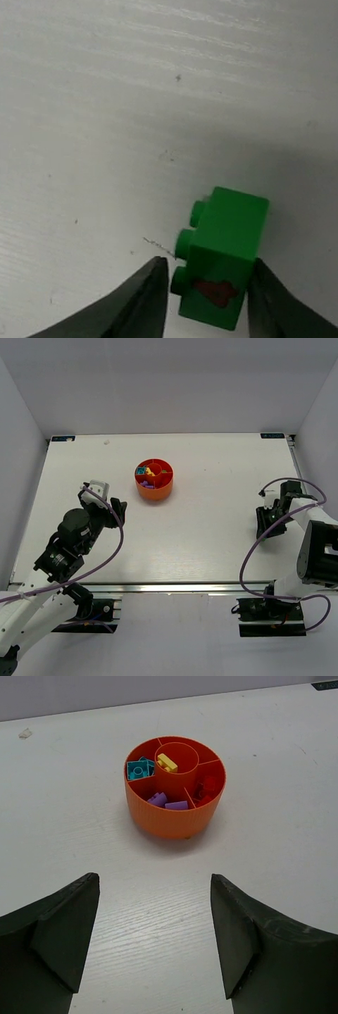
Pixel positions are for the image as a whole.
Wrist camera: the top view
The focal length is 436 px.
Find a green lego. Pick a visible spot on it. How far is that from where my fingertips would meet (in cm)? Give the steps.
Where the fingertips would meet: pixel (206, 266), depth ≈ 14.9 cm
Green lego: pixel (223, 256), depth ≈ 12.4 cm
Forward = object depth − fingertip depth = 12.4 − 14.9 = -2.5 cm
Right of the fingertips ≈ 0.6 cm
Down from the fingertips ≈ -0.6 cm
Straight-line distance = √(forward² + right² + down²) = √((-2.5)² + 0.6² + (-0.6)²) = 2.6 cm
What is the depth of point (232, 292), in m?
0.130
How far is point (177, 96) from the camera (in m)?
0.130
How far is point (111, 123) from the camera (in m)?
0.140
